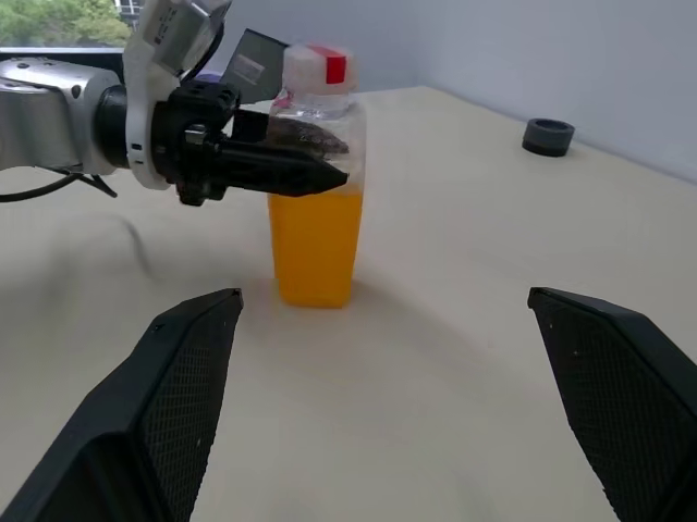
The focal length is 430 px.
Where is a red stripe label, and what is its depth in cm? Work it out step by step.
Pixel: (338, 60)
Edge pixels: (325, 48), (343, 82)
Size in the image = √((343 − 325)² + (82 − 48)²) = 38 px
Real size ≈ 2.1 cm
Depth = focal length × real size ÷ size in the image = 430 × 2.1 ÷ 38 = 23.8 cm
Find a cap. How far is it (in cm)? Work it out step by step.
Pixel: (316, 70)
Edge pixels: (283, 69), (355, 69)
Size in the image = 355 − 283 = 72 px
Real size ≈ 4.2 cm
Depth = focal length × real size ÷ size in the image = 430 × 4.2 ÷ 72 = 25.1 cm
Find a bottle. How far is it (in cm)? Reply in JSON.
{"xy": [318, 116], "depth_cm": 24.6}
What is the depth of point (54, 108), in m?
0.245
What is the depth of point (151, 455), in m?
0.060
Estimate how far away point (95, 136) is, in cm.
25.9
